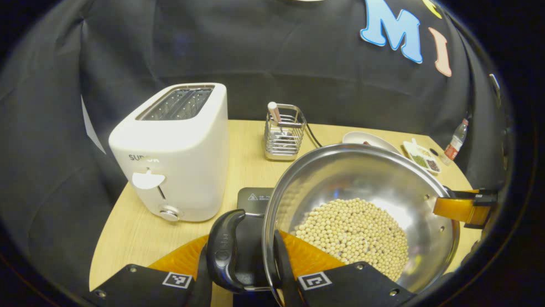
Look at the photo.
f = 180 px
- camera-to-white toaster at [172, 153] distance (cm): 14.3
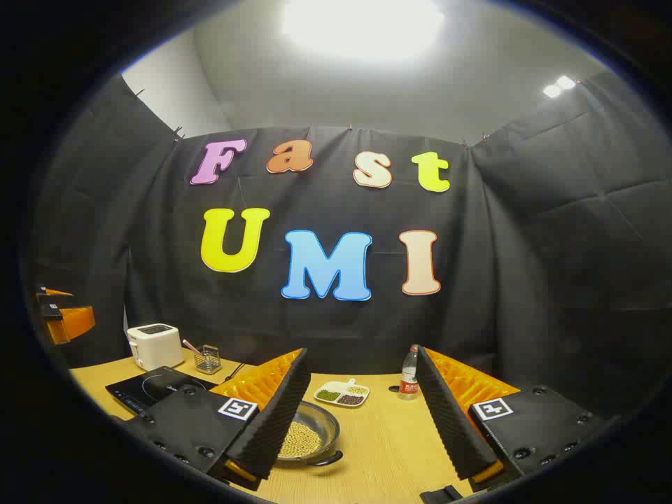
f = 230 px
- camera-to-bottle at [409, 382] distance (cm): 54.4
